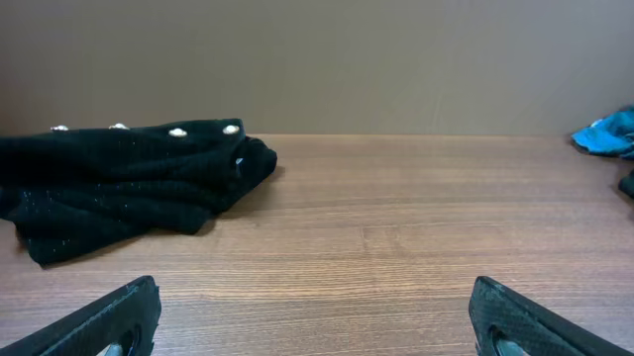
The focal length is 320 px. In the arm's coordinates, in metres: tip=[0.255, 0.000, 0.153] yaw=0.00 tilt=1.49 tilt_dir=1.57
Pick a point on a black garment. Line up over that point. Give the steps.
Black garment: pixel (100, 184)
Where the gripper would land: below the image
Offset right in the image ~ -0.229 m
Offset up in the image ~ 0.224 m
Image right, in the arm's axes = (cos(yaw), sin(yaw)) = (cos(0.00), sin(0.00)) = (1.000, 0.000)
Image up, in the arm's axes = (-sin(yaw), cos(yaw)) = (0.000, 1.000)
Move = offset right * image right + offset up * image up = -0.229 * (1.000, 0.000) + 0.224 * (0.000, 1.000) = (-0.229, 0.224) m
Target = tip + move = (0.255, 0.000) + (-0.229, 0.224) = (0.026, 0.224) m
Distance to move = sqrt((-0.229)**2 + 0.224**2) = 0.320 m
Lined up before moving (within 0.02 m)? 0.320 >= 0.02, so no
